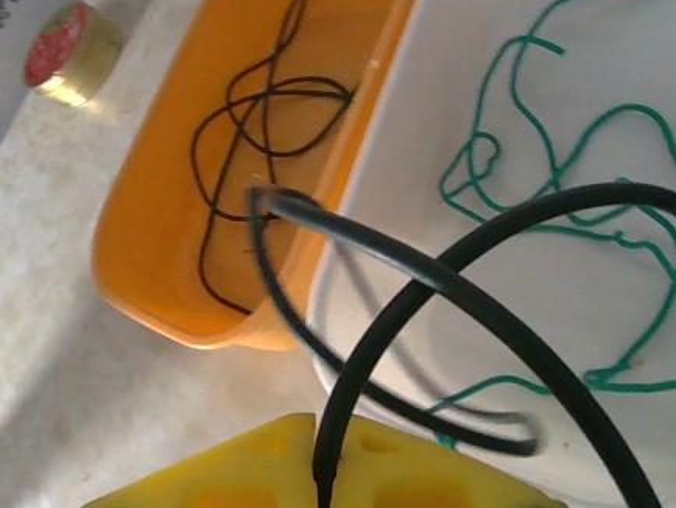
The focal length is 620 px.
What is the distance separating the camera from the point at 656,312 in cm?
24.2

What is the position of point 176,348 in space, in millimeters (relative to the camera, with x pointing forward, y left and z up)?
(386, 102, -59)

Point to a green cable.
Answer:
(545, 139)

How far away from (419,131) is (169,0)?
14.33 inches

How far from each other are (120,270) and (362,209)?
0.169m

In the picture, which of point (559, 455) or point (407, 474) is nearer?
point (407, 474)

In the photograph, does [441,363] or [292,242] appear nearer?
[441,363]

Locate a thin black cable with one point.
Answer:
[267,116]

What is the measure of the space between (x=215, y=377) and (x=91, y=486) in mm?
114

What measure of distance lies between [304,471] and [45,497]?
405mm

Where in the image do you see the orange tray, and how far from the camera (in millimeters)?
(148, 285), 369 millimeters

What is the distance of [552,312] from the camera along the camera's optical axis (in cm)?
26.5

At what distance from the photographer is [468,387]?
0.899 feet

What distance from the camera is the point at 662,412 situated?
23.1cm

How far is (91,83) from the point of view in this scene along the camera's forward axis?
1.803 feet

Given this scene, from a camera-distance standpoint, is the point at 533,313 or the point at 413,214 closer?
the point at 533,313

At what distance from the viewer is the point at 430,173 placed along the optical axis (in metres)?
0.297

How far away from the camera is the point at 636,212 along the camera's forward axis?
257mm

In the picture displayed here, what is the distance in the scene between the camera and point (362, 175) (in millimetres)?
264

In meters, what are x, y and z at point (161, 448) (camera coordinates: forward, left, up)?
(0.365, 0.105, -0.114)
